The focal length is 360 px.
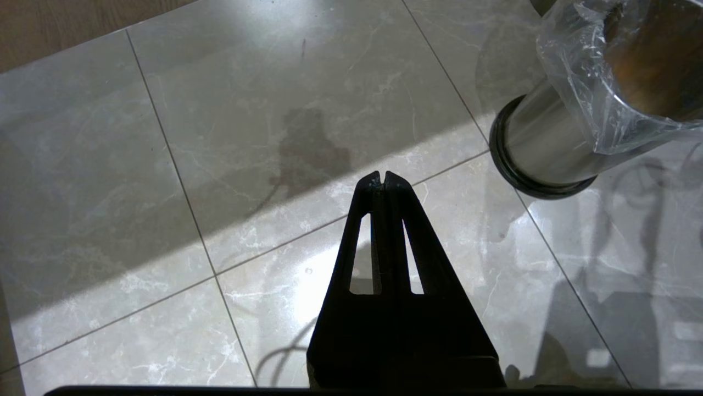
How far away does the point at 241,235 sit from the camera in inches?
27.25

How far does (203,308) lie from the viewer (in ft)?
2.16

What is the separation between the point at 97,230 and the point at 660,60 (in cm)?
101.3

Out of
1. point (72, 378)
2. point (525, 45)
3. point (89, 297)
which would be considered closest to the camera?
point (72, 378)

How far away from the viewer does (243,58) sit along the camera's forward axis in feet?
2.61

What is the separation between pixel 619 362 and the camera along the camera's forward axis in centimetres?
64.7

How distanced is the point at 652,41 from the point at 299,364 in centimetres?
76.5

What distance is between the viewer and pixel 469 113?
768mm

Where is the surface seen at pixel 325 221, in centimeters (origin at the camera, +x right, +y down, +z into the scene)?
(-5.0, 3.3, 70.5)

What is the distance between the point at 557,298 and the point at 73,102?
3.500 ft

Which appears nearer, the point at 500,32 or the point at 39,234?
the point at 39,234

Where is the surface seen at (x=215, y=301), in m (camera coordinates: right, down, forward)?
(-0.253, 0.179, 0.661)

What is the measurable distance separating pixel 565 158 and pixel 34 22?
3.791ft

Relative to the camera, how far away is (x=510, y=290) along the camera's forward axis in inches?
26.58

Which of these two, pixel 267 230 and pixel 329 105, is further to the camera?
pixel 329 105

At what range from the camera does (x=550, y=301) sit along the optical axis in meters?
0.67

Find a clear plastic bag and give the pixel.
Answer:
(582,99)

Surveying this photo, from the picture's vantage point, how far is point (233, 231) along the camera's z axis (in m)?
0.69
